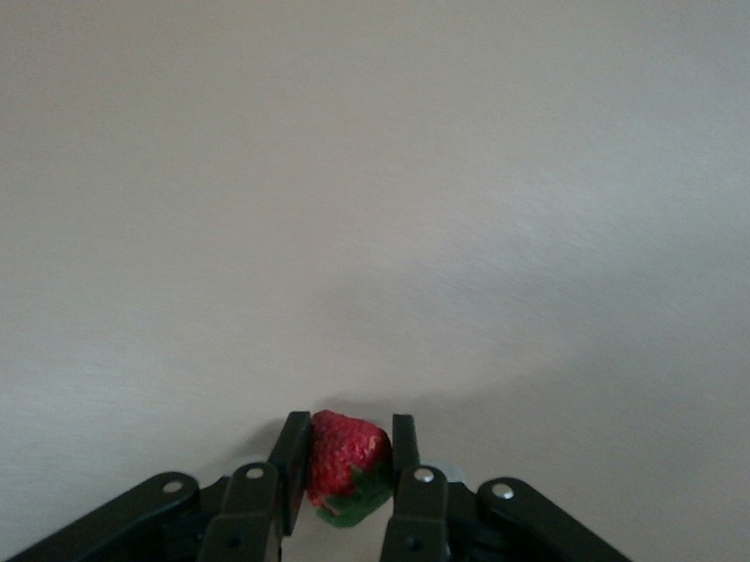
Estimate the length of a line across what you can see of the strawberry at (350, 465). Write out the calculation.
Actual span ~ 3.2 cm
Opposite edges: (346, 525), (354, 418)
Apparent span = sqrt((354 - 346)**2 + (525 - 418)**2) = 107 px
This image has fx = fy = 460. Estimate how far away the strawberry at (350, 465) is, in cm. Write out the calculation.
Depth = focal length * actual span / apparent span = 460 * 3.2 / 107 = 13.8 cm
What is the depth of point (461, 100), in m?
0.205
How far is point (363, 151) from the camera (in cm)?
19.5
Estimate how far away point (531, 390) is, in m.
0.188
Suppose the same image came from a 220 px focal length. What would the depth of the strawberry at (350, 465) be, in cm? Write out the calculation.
Depth = focal length * actual span / apparent span = 220 * 3.2 / 107 = 6.6 cm
